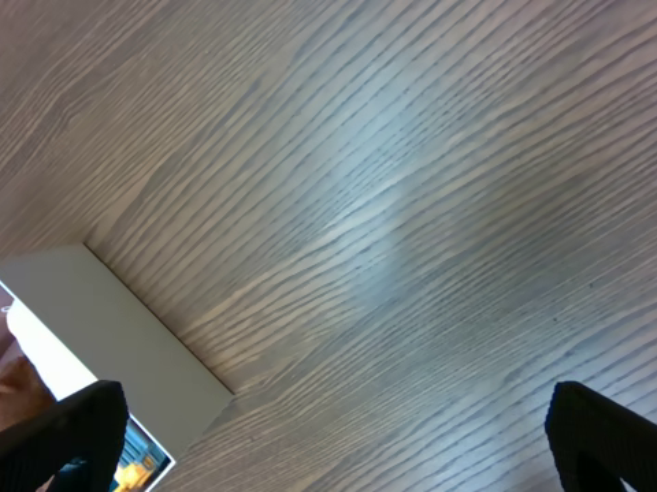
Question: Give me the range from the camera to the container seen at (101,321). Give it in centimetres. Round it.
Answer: 34 centimetres

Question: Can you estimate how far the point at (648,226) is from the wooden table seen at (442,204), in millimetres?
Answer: 131 millimetres

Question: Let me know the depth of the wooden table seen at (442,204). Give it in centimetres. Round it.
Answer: 31 centimetres

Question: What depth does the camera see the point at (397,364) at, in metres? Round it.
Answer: 0.34 metres

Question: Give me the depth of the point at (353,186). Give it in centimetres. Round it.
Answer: 33 centimetres

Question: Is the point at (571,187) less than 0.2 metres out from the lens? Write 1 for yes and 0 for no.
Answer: 0

